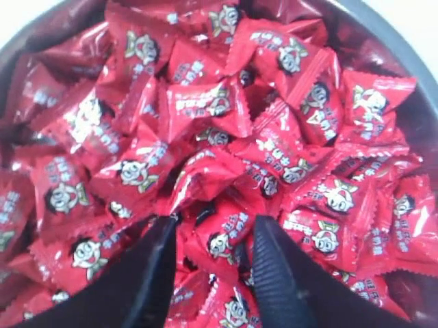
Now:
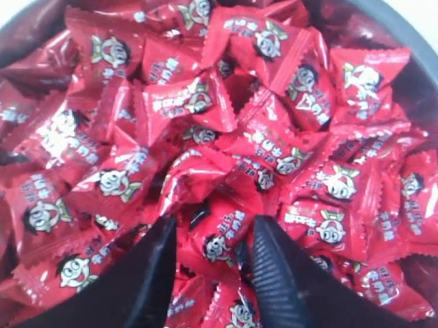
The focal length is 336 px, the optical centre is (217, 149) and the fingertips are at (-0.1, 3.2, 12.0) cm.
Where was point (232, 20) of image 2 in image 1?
[259, 33]
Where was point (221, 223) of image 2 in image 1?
[226, 222]
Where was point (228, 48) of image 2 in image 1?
[252, 59]
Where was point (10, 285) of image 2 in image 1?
[25, 260]
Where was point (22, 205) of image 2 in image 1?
[45, 185]
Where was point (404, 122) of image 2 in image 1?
[403, 146]
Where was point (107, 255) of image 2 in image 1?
[117, 241]
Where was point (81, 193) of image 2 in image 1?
[102, 180]
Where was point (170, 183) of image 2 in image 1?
[184, 179]
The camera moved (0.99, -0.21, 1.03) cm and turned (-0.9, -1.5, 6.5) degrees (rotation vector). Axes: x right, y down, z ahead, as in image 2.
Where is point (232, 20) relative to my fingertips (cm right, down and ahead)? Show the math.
In image 1: (259, 33)
Lens distortion: small
With the camera's turn undone = (259, 33) rotated by (0.9, 1.5, -6.5) degrees = (254, 22)
Disparity in x = 254 − 232 = 22 px
Pixels from centre = 254 − 217 = 37 px
Depth = (focal length × move right − pixels from centre × move ahead) / disparity = (336 × 0.99 − 37 × 1.03) / 22 = (332.64 − 38.11) / 22 = 294.53 / 22 = 13.4 cm
Right of the camera = (x − centre x) × depth / focal length = (232 − 217) × 13.4 / 336 = 0.6 cm
Down from the camera = (y − centre y) × depth / focal length = (20 − 149) × 13.4 / 336 = -5.1 cm
Offset = (right, down, depth) − fingertips = (0.6, -5.1, 13.4) − (-0.1, 3.2, 12.0) = (0.7, -8.3, 1.4) cm
Between the fingers? no
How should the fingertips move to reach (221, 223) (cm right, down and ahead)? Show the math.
In image 1: (226, 222)
Lens distortion: small
With the camera's turn undone = (226, 222) rotated by (0.9, 1.5, -6.5) degrees = (243, 215)
Disparity in x = 243 − 221 = 22 px
Pixels from centre = 243 − 217 = 26 px
Depth = (focal length × move right − pixels from centre × move ahead) / disparity = (336 × 0.99 − 26 × 1.03) / 22 = (332.64 − 26.78) / 22 = 305.86 / 22 = 13.9 cm
Right of the camera = (x − centre x) × depth / focal length = (221 − 217) × 13.9 / 336 = 0.2 cm
Down from the camera = (y − centre y) × depth / focal length = (223 − 149) × 13.9 / 336 = 3.1 cm
Offset = (right, down, depth) − fingertips = (0.2, 3.1, 13.9) − (-0.1, 3.2, 12.0) = (0.3, -0.1, 1.9) cm
Between the fingers? no
